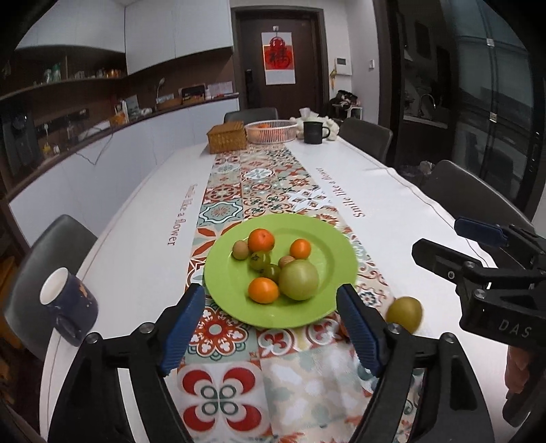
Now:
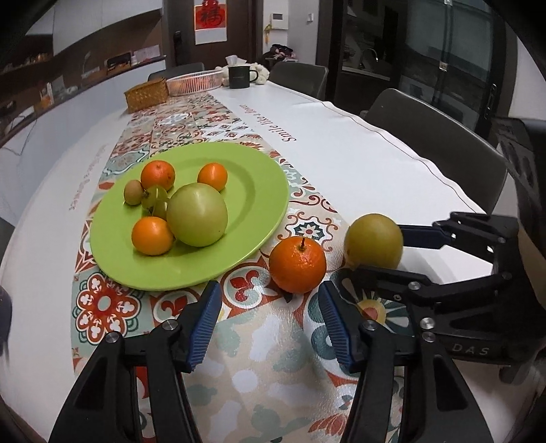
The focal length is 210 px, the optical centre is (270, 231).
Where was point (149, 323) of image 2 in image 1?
[255, 348]
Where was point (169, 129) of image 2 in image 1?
[257, 186]
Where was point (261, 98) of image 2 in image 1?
[333, 159]
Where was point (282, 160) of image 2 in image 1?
[353, 237]
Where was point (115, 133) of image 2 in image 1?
[201, 175]
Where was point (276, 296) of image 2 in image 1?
[340, 339]
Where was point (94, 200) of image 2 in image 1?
[195, 243]
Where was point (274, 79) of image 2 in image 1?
[344, 135]
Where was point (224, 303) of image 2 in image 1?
[307, 340]
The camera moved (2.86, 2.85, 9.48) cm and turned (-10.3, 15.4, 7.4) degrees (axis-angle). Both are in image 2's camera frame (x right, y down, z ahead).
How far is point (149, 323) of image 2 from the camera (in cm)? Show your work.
In image 1: (255, 348)
Lens distortion: too large to triangulate
Depth by eye: about 12.8 cm
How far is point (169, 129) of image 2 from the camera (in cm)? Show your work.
In image 1: (257, 186)
Lens distortion: too large to triangulate
Depth by eye: about 38.3 cm
